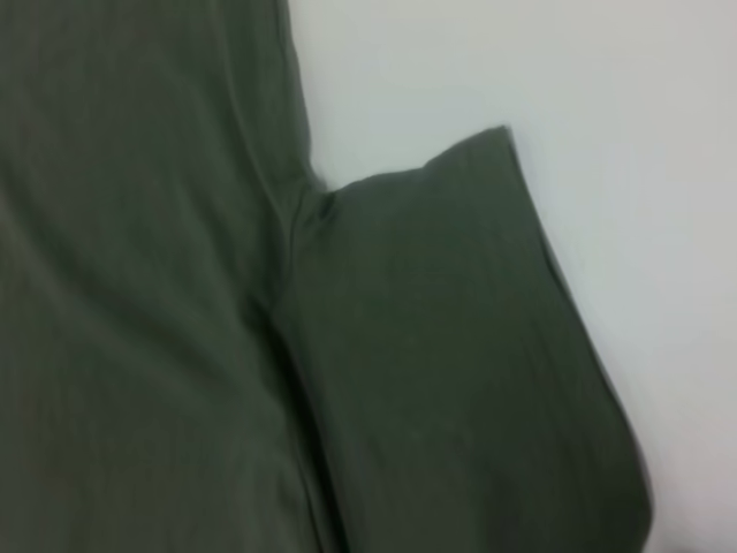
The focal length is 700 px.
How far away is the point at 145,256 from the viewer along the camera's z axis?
34.4 centimetres

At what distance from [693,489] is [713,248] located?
2.73 inches

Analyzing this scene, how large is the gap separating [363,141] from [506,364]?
4.47 inches

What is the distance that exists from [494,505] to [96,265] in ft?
0.801

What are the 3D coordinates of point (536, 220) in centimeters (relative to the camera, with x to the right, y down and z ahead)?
(5.4, -2.0, 23.7)

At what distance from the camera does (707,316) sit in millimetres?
204

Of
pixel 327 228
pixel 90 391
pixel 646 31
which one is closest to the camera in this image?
pixel 646 31

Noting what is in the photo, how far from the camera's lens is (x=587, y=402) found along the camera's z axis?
21.6 centimetres

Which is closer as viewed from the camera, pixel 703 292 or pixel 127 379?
pixel 703 292

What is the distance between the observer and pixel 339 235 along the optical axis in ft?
0.927

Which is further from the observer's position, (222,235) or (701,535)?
(222,235)

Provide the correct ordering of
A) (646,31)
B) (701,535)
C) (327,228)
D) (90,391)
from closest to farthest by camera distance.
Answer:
(701,535) < (646,31) < (327,228) < (90,391)

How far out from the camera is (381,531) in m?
0.245

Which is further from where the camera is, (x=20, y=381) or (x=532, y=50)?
(x=20, y=381)

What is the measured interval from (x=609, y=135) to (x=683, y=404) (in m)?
0.089

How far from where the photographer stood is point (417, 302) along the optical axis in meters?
0.256

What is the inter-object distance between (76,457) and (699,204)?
295mm

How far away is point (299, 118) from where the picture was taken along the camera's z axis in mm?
309

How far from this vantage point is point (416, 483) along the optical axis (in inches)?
9.49

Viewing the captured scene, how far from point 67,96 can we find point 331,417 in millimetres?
276

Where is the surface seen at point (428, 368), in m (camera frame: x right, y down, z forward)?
(0.019, 0.032, 0.248)

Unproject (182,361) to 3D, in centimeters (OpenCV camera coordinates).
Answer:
(-8.6, 3.7, 31.4)

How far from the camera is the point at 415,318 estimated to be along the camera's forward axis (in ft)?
0.837
